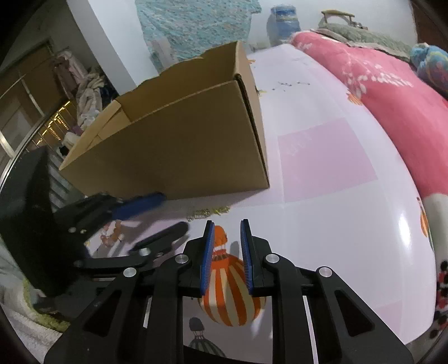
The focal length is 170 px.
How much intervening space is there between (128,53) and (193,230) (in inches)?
74.49

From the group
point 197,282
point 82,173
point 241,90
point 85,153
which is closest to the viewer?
point 197,282

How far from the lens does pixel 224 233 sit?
156 millimetres

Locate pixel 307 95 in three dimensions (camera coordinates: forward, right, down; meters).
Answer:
(0.229, 0.125, -0.142)

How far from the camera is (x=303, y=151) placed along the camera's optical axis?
0.573ft

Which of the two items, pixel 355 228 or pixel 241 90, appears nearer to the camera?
pixel 241 90

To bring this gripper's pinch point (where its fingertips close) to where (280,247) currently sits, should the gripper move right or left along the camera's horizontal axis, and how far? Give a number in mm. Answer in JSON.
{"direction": "right", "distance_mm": 42}

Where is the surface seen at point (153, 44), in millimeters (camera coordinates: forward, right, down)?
(1291, -824, -1513)

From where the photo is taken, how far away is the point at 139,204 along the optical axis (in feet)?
0.517

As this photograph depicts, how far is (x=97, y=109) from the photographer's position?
1.287 metres

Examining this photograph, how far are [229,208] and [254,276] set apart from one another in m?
0.103

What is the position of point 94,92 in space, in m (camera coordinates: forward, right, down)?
(1.247, -1.458, -0.998)

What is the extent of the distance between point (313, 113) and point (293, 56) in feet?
1.036

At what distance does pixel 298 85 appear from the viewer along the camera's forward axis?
0.845 ft

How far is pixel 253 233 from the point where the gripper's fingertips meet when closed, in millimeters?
28

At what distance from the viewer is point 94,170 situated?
158 mm

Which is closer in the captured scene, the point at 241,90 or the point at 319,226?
the point at 241,90

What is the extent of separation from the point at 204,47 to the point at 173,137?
195.4 cm

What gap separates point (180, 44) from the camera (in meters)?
1.381

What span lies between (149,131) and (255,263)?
0.111 m

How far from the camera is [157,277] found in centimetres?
6.1

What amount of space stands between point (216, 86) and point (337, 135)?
6.09 inches

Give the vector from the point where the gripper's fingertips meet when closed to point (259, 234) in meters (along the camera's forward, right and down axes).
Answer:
(0.014, 0.026, 0.008)

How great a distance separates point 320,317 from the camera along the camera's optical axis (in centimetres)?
4.8

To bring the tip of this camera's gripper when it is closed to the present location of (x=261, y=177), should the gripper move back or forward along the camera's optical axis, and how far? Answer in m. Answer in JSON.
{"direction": "forward", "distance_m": 0.025}

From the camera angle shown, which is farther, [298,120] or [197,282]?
[298,120]

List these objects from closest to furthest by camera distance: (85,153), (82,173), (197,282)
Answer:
(197,282) → (85,153) → (82,173)
